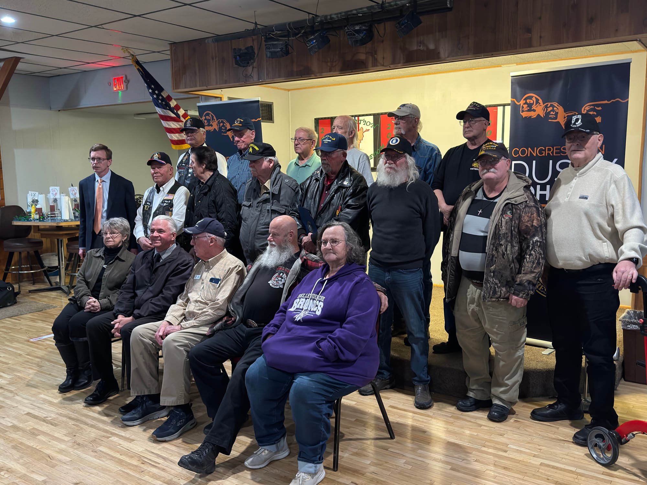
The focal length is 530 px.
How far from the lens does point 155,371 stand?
343 centimetres

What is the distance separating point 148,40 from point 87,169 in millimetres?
3903

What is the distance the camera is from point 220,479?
8.95 feet

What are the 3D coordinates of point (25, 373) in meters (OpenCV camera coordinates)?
(-2.46, 1.08, 4.36)

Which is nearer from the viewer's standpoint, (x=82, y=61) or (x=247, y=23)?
(x=247, y=23)

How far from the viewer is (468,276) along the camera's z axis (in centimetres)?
332

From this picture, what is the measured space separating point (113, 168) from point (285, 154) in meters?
4.06

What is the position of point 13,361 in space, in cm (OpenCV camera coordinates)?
(-273, 105, 466)

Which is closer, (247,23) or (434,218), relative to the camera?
(434,218)

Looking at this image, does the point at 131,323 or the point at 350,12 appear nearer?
the point at 131,323

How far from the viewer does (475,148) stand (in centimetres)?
356

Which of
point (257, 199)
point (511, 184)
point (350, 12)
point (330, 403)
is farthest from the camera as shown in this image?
point (350, 12)

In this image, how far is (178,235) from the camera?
4203 mm

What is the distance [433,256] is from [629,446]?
12.3 feet

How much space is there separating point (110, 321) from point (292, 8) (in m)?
3.29

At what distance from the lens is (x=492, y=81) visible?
5848 millimetres

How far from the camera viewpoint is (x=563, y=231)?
9.78ft

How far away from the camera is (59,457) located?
3.01 metres

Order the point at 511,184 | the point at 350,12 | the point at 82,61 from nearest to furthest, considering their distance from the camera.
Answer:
the point at 511,184 → the point at 350,12 → the point at 82,61

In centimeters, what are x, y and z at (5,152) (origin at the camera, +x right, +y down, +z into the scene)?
(-486, -138, 810)

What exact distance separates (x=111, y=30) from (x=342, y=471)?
5262 mm

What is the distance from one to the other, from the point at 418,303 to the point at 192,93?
4543 millimetres

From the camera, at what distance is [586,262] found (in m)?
2.91
